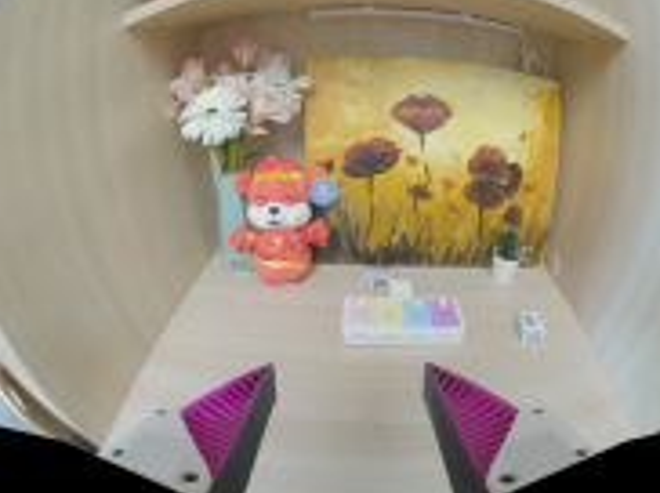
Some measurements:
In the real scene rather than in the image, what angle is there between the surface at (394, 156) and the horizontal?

78°

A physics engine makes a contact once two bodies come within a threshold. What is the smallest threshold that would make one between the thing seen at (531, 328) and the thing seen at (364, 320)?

10.3 cm

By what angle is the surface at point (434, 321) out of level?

5°

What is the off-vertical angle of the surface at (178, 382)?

90°

